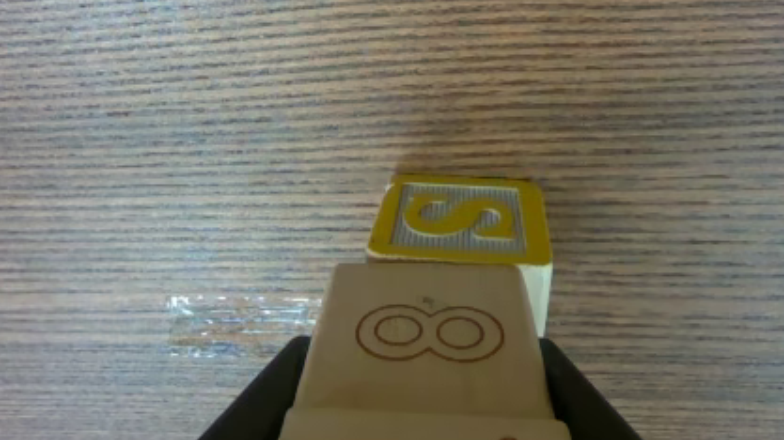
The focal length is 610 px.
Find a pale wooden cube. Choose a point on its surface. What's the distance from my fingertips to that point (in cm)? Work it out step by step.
Where the fingertips would meet: pixel (421, 366), depth ≈ 9.5 cm
Pale wooden cube: pixel (425, 348), depth ≈ 8.0 cm
Forward = object depth − fingertip depth = 8.0 − 9.5 = -1.5 cm
Right of the fingertips ≈ 0.1 cm
Down from the fingertips ≈ -0.8 cm
Straight-line distance = √(forward² + right² + down²) = √((-1.5)² + 0.1² + (-0.8)²) = 1.7 cm
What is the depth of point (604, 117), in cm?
11.6
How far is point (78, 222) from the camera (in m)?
0.14
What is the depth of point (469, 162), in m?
0.12
